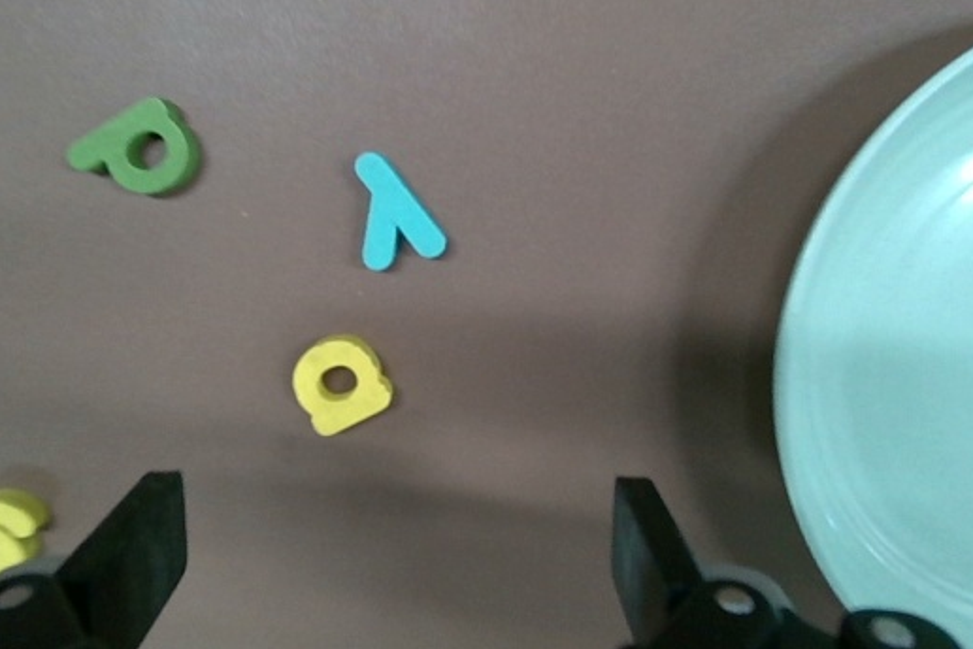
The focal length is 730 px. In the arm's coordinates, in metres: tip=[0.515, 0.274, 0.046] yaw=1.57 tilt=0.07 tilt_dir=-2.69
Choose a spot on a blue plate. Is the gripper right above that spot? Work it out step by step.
Blue plate: pixel (915, 329)
Going straight down, the gripper lands at: (421, 422)
Error right in the image: about 0.140 m
Error up in the image: about 0.028 m
Image right, in the arm's axes = (cos(yaw), sin(yaw)) = (cos(1.57), sin(1.57)) = (0.001, 1.000)
Image up, in the arm's axes = (-sin(yaw), cos(yaw)) = (-1.000, 0.001)
Move = error right * image right + error up * image up = 0.140 * (0.001, 1.000) + 0.028 * (-1.000, 0.001) = (-0.028, 0.140) m
Target = tip + move = (0.515, 0.274) + (-0.028, 0.140) = (0.487, 0.414) m
Length of the move = sqrt((-0.028)^2 + 0.140^2) = 0.143 m
Lined up (within 0.02 m)? 0.143 >= 0.02, so no
